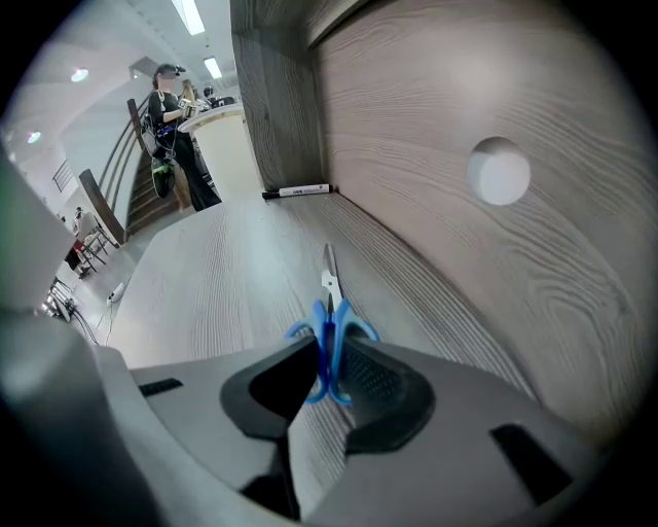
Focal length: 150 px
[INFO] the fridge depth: Fridge not visible.
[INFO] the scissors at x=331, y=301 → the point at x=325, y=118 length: 0.31 metres.
